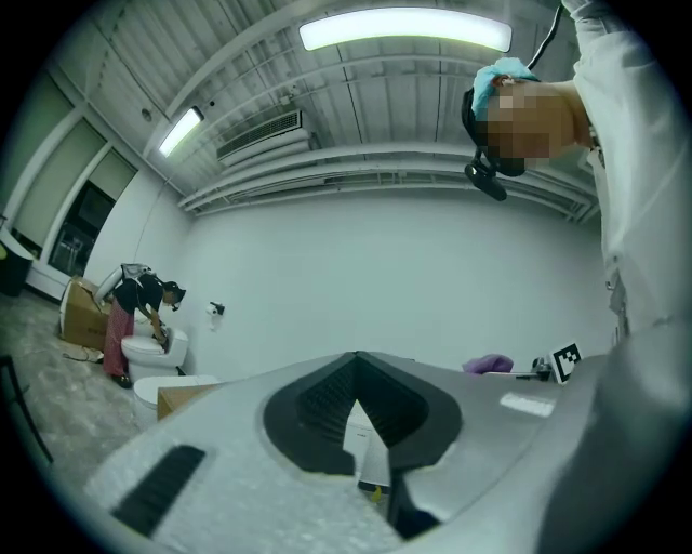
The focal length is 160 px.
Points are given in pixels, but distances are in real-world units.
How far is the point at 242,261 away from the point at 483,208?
2631mm

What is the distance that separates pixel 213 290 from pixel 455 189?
298.5 centimetres

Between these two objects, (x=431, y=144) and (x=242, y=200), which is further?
(x=242, y=200)

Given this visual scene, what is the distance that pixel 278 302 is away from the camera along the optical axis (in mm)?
1369

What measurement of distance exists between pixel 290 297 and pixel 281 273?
274 mm

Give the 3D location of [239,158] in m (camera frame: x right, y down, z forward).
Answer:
(-1.332, -1.353, 1.474)

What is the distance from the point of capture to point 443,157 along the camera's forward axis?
1134 millimetres

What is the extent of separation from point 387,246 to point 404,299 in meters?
0.469

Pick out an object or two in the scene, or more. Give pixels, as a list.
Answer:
- toilet (152, 356)

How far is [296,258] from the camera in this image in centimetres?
151.0

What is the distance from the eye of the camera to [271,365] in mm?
1160

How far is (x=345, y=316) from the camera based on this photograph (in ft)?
3.905

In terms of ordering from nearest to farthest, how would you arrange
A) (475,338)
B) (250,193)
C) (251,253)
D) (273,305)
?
(475,338)
(273,305)
(251,253)
(250,193)

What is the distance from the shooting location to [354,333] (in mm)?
1126

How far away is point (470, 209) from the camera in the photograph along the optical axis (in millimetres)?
1292

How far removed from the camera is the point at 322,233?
61.14 inches

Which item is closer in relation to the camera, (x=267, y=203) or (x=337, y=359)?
(x=337, y=359)

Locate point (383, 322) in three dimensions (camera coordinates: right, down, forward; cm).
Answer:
(22.4, 36.0, 111.0)
